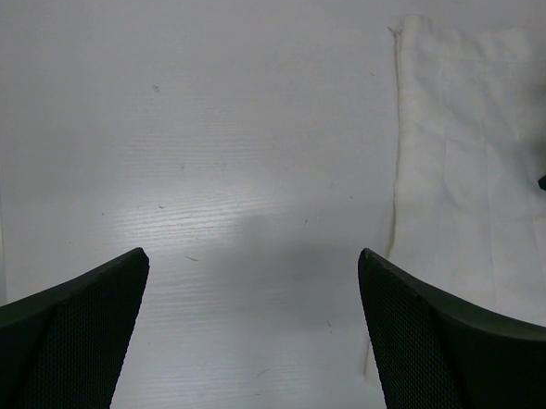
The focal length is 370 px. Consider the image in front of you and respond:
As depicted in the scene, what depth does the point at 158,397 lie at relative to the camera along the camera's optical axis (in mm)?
332

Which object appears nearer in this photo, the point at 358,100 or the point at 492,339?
the point at 492,339

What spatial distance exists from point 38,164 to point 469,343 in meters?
0.378

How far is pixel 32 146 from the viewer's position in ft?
1.105

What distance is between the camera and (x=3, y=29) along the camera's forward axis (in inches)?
13.44

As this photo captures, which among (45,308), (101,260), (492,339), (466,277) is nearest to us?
(492,339)

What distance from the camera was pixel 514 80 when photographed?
37.8 centimetres

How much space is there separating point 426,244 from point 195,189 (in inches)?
9.15

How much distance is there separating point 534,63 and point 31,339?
18.76 inches

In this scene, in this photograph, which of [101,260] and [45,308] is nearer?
[45,308]

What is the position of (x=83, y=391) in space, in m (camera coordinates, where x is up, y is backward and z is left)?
(-0.050, -0.094, 0.051)

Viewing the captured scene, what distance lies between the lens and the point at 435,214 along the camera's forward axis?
1.189 ft

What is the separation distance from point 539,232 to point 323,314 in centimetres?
23.5

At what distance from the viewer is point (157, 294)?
13.28 inches

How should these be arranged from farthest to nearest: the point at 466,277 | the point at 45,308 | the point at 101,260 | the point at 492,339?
the point at 466,277 → the point at 101,260 → the point at 45,308 → the point at 492,339

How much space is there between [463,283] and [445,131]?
0.500ft

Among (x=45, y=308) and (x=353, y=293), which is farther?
(x=353, y=293)

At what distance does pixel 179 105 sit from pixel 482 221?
320mm

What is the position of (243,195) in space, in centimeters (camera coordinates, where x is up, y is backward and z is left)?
(0.8, -34.9, 2.9)

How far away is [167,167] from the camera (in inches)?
13.59

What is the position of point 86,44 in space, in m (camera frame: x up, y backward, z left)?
(0.154, -0.346, 0.179)

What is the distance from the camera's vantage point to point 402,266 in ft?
1.169

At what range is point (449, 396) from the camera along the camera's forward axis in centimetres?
7.4
